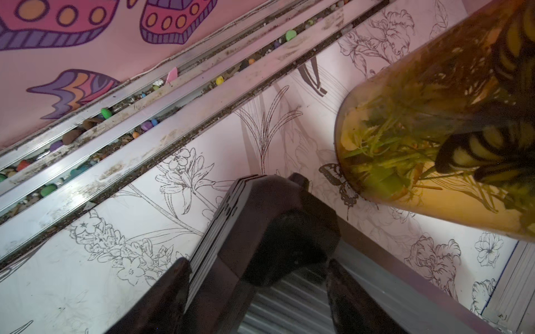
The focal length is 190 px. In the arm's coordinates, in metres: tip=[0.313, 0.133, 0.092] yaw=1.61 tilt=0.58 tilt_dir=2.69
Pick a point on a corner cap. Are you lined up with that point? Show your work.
Corner cap: pixel (275, 231)
Where the gripper would land: (259, 269)
Gap right in the image ≈ 0.005 m
Gap up in the image ≈ 0.020 m
Image right, in the arm's axes = (cos(yaw), sin(yaw)) = (cos(1.61), sin(1.61)) = (-0.039, 0.999)
Image up, in the arm's axes = (-sin(yaw), cos(yaw)) = (-0.999, -0.039)
Move = gap right × image right + gap up × image up = 0.005 × (-0.039, 0.999) + 0.020 × (-0.999, -0.039) = (-0.020, 0.004) m
Goal = tip + move = (0.313, 0.133) + (-0.020, 0.004) = (0.293, 0.137) m
Length of the move = √((-0.020)² + 0.004²) = 0.02040 m
Lined up (within 0.02 m)? 0.02040 ≥ 0.02, so no
